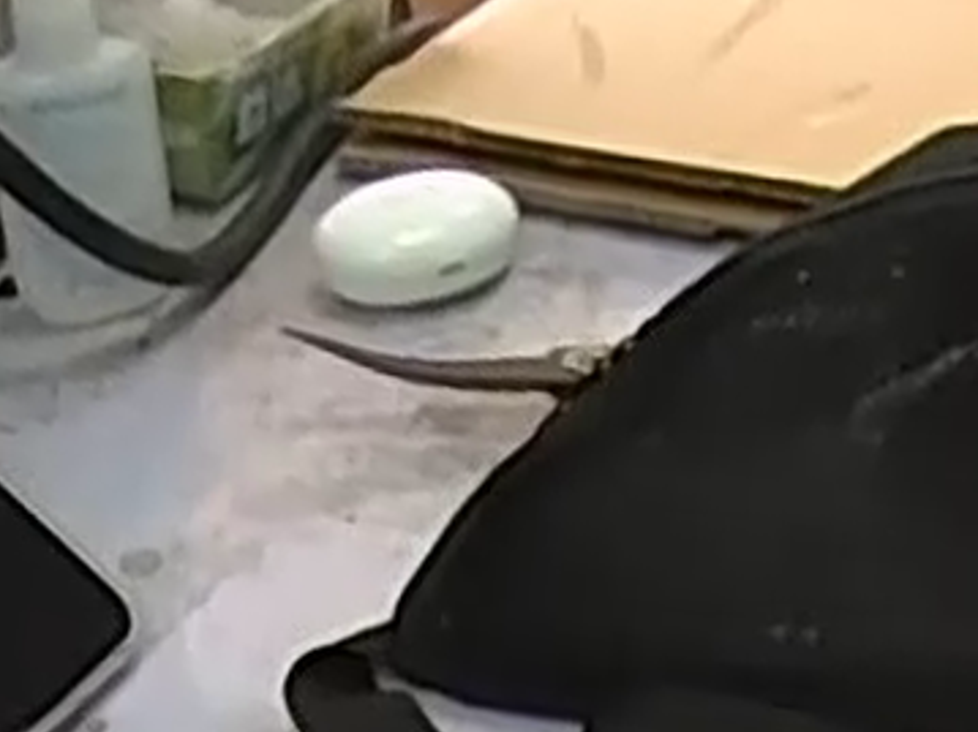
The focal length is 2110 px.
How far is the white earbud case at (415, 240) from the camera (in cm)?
59.5
